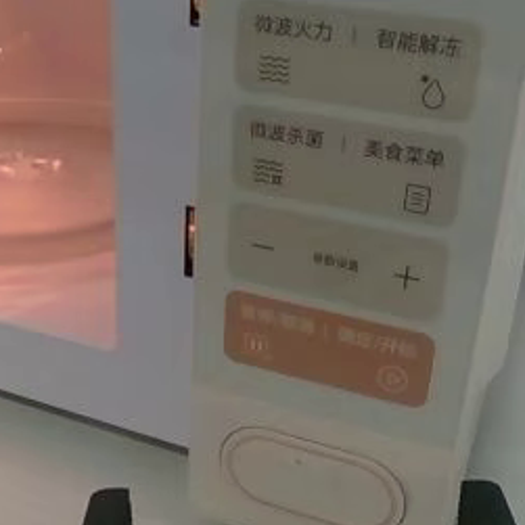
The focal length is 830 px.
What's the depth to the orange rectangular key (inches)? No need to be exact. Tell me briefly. It's roughly 9 inches from the lens.
